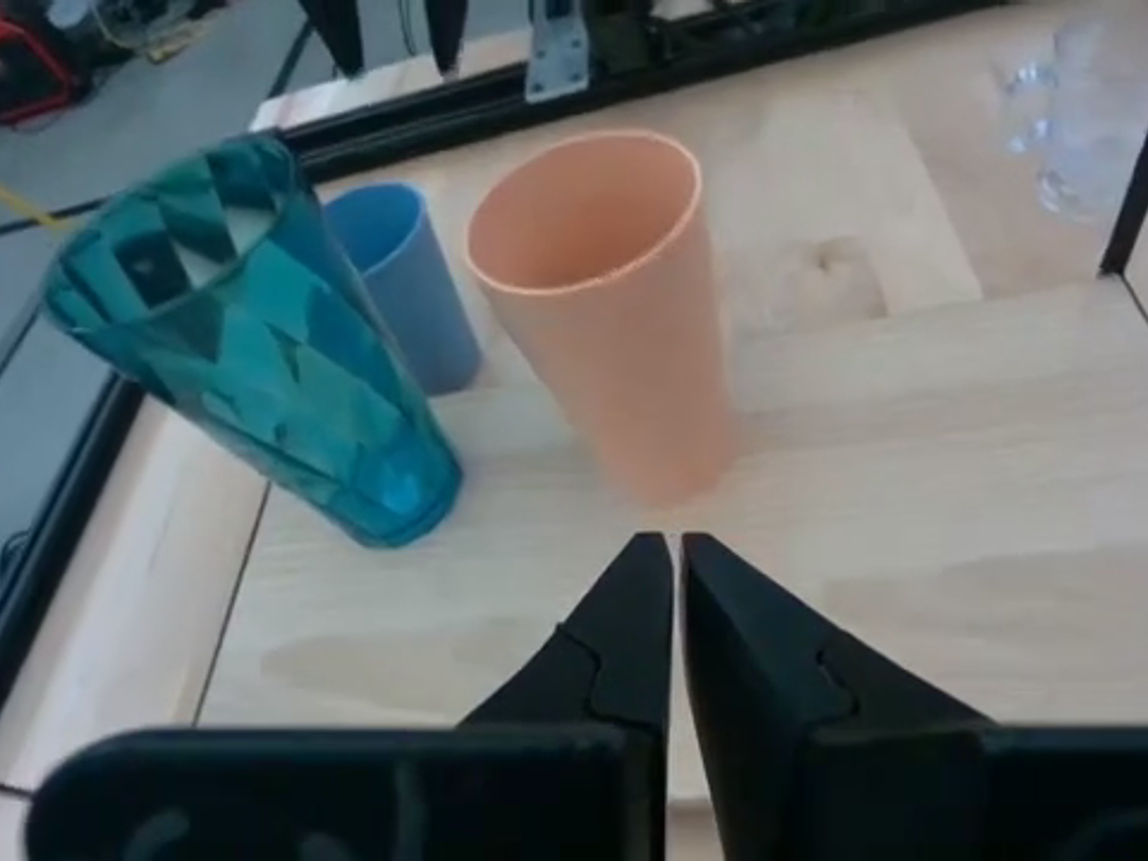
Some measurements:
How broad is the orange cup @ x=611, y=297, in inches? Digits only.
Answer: 2.7
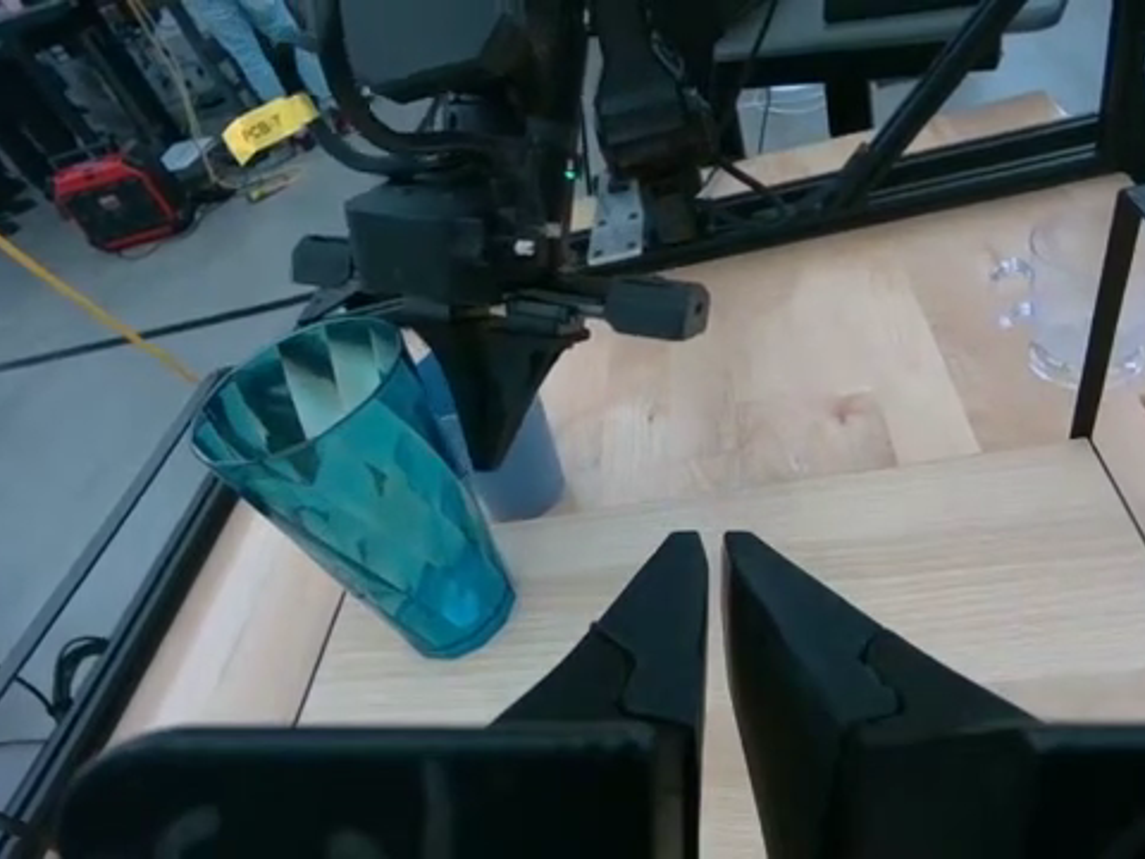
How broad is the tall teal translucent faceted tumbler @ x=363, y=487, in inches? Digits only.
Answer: 3.0
